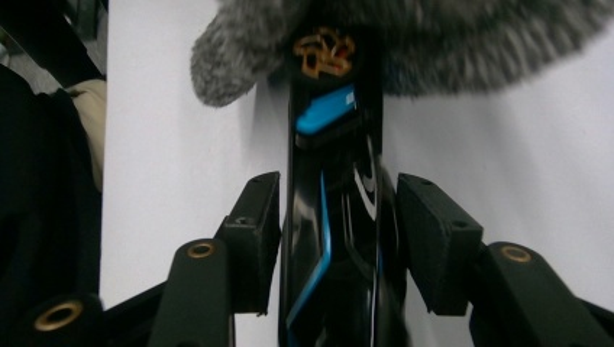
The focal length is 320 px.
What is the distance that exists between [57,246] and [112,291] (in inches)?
4.04

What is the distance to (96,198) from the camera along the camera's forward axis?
0.235 metres

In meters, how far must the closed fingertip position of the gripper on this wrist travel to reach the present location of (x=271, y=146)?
0.047

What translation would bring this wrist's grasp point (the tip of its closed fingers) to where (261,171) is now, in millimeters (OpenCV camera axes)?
(-29, -7, 31)

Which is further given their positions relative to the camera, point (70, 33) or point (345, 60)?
point (70, 33)

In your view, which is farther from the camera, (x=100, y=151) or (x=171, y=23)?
(x=100, y=151)

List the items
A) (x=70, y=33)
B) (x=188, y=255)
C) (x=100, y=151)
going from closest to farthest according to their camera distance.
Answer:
(x=188, y=255), (x=100, y=151), (x=70, y=33)

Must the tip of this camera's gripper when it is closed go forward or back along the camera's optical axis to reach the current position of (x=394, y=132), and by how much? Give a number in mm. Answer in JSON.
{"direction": "forward", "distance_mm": 33}

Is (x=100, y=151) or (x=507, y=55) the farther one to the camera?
(x=100, y=151)

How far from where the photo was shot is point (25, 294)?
0.184 metres

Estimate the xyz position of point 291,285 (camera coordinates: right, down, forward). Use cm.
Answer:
(-0.4, 2.7, 7.6)

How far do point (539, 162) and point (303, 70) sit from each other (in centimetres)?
11.6

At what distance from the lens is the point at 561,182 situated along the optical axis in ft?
0.429

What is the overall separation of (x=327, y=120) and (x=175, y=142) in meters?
0.099

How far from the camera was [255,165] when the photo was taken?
0.145m

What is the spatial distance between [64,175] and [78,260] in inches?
2.44

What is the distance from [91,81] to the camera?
0.976 feet

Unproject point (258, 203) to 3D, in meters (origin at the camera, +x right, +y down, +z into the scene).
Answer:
(-0.012, 0.008, 0.081)

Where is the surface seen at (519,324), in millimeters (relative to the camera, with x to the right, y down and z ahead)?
(35, 25, 51)

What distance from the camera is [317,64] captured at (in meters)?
0.083

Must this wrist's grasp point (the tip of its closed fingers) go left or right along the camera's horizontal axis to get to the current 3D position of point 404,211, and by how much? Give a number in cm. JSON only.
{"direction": "right", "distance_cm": 1.9}

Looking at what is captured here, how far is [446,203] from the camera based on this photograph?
0.078 metres

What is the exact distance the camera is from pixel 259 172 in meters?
0.143

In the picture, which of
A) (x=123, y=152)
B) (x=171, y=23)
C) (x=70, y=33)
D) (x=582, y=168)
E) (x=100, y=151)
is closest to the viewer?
(x=582, y=168)

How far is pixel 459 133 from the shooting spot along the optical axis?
0.143 m

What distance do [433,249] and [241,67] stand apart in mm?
75

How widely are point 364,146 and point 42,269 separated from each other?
0.218 meters
